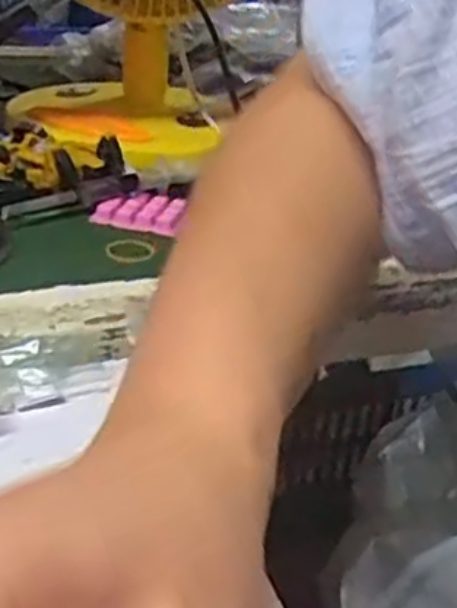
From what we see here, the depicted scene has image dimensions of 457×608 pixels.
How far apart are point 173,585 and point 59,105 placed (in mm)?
630

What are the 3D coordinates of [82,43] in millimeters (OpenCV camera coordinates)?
(-153, -273, 946)

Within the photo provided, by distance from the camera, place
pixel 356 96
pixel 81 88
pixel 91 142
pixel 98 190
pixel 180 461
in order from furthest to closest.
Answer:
1. pixel 81 88
2. pixel 91 142
3. pixel 98 190
4. pixel 356 96
5. pixel 180 461

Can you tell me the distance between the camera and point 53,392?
434 millimetres

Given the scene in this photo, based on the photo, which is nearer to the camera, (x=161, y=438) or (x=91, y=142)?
(x=161, y=438)

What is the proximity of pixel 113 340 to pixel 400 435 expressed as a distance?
0.471m

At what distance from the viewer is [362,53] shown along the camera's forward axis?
32.8 centimetres

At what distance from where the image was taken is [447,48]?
30.1cm

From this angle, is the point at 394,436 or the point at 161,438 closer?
the point at 161,438

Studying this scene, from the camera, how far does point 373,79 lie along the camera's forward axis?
32.4 cm

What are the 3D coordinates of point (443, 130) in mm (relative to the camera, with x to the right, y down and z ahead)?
(72, -58, 303)

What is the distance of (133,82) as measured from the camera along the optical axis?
0.808 m

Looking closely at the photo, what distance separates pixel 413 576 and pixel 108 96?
1.612 ft

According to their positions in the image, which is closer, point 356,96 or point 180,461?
point 180,461

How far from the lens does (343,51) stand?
0.331 metres

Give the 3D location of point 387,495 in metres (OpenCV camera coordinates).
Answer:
(0.147, 0.176, 0.860)

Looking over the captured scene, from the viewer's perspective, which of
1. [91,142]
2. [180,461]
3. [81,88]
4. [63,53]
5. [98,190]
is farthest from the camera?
[63,53]

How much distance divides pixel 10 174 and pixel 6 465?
300mm

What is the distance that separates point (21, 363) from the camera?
444mm

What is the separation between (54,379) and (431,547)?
1.496ft

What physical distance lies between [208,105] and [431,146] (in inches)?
19.99

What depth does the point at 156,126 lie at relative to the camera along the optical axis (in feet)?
2.398

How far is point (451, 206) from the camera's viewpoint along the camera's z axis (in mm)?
310
